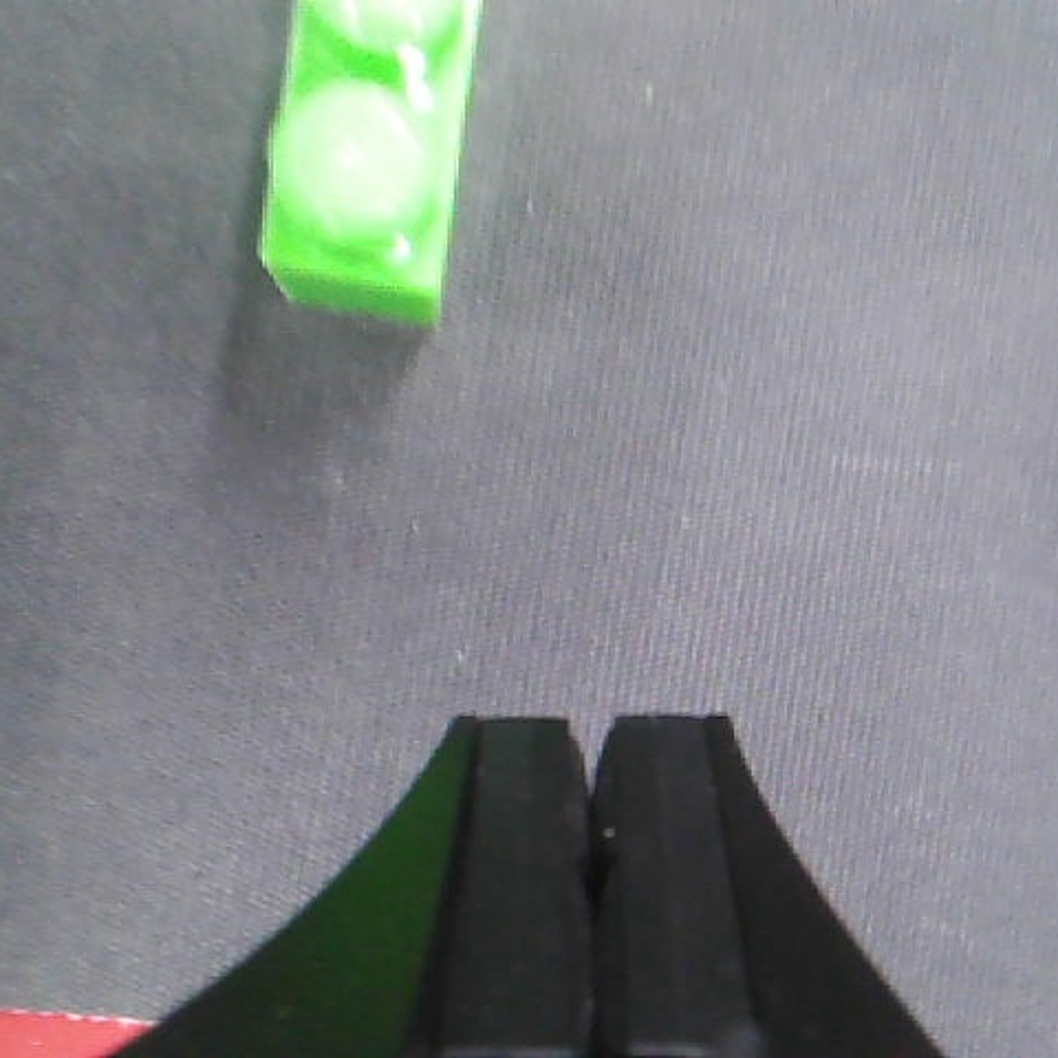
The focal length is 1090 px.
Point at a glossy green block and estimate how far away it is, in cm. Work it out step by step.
Pixel: (369, 126)
Endpoints: (272, 138), (456, 163)
Size in the image = √((456 - 272)² + (163 - 138)²) = 186 px
True size ≈ 3.2 cm
Distance = focal length · true size / size in the image = 1090 · 3.2 / 186 = 18.8 cm
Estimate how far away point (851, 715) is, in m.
0.227
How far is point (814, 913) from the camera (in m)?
0.077
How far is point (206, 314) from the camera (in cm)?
21.1
